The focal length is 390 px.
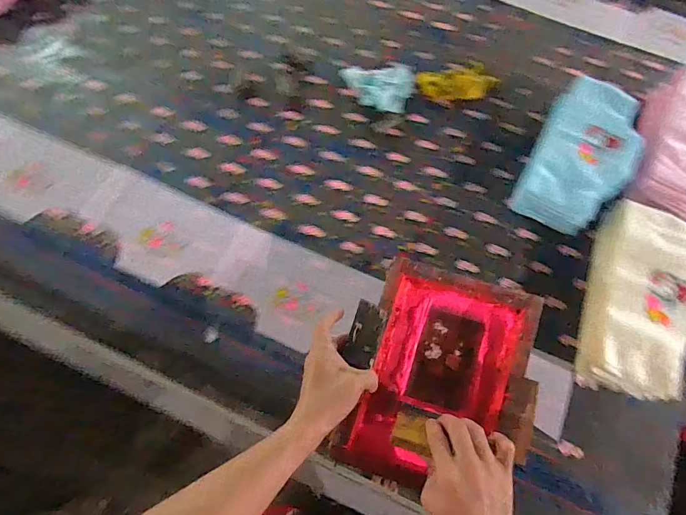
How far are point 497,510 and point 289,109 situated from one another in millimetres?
724

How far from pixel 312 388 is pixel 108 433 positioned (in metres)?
1.30

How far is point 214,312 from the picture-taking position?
0.64m

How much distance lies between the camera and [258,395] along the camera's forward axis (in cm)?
58.5

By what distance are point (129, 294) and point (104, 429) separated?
3.316ft

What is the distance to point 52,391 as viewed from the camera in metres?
1.41

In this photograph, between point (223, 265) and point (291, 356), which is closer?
point (291, 356)

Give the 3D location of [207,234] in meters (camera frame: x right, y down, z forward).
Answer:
(-0.228, -0.039, 0.687)

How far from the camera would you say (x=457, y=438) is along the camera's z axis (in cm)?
40.5

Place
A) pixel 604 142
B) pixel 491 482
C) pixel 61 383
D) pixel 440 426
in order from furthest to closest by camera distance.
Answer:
pixel 61 383, pixel 604 142, pixel 440 426, pixel 491 482

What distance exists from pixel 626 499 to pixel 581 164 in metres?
0.51

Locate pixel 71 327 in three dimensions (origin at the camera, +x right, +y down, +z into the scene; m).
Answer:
(-0.421, 0.109, 0.651)

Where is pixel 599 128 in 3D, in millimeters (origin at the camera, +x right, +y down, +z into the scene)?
(446, -224, 631)

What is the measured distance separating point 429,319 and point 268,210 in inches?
13.24

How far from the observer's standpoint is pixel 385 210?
68.2 centimetres

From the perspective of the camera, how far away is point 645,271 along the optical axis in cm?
54.1

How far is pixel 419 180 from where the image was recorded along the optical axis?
70.2 cm

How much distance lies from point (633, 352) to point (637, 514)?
223 millimetres

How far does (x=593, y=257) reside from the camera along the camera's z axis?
610 mm

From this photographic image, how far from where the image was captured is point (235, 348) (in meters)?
0.61

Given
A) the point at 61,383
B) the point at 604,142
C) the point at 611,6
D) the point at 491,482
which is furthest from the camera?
the point at 61,383

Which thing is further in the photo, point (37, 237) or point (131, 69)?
point (131, 69)

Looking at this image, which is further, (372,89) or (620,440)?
(372,89)
